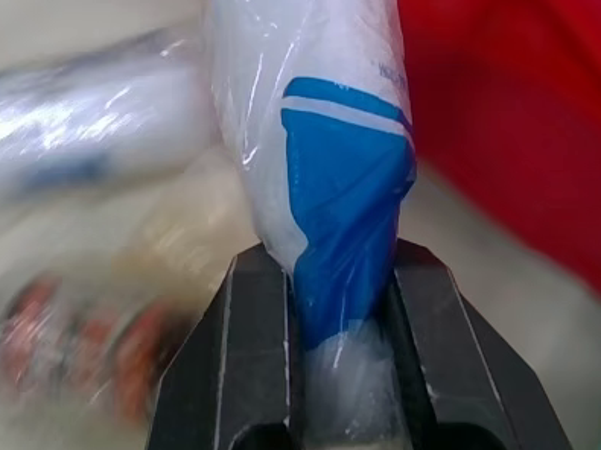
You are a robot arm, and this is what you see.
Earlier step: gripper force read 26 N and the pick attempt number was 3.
Relative to the camera, is the spot at (349, 358) farther off than the spot at (70, 309)?
No.

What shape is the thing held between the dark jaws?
It is long and narrow, like a soft strip that is pinched in toward the jaws.

what depth is the white-and-blue wrapped packet at (321, 114) at
Tell me briefly.
3.0 inches from the camera.

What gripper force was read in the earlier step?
26 N

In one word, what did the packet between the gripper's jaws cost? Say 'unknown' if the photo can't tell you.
Unknown

Is the spot at (464, 330) more distant from the camera than 1 inch?
Yes.

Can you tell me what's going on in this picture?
A dark two-jaw gripper is holding a shiny plastic-wrapped packet, with other blurry wrapped items and something red on a pale surface behind it.

